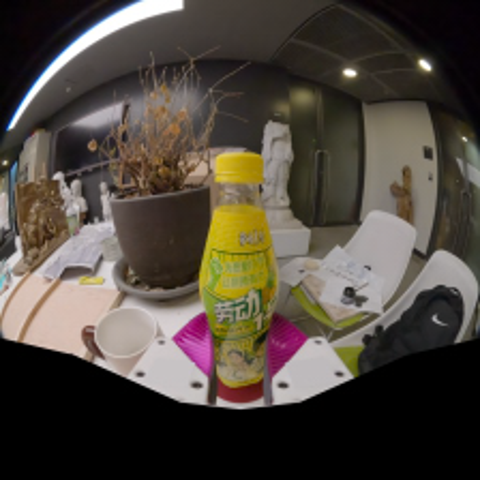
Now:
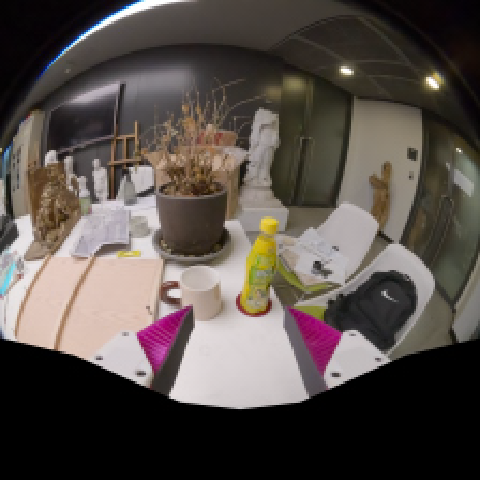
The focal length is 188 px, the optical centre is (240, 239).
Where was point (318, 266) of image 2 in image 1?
[349, 293]
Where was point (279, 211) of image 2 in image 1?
[300, 231]
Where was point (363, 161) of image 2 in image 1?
[382, 171]
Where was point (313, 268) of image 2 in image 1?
[344, 297]
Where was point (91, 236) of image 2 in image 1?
[67, 258]
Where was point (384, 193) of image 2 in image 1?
[407, 201]
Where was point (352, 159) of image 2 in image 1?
[371, 170]
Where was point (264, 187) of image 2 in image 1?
[282, 207]
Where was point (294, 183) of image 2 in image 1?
[314, 202]
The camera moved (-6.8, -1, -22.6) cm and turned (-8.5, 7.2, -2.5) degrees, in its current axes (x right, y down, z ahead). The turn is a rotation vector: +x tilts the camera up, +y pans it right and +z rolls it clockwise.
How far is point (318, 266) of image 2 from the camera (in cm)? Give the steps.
Same point in image 1: (349, 293)
Lens distortion: too large to triangulate
Estimated depth ≈ 96.4 cm
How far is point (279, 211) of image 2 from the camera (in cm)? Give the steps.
Same point in image 1: (300, 231)
Lens distortion: small
Without the rotation = (300, 231) rotated by (8.5, -7.2, 2.5) degrees = (276, 205)
Disparity in y = 205 - 211 = -6 px, too small to triangulate
Estimated depth ≈ 227.9 cm
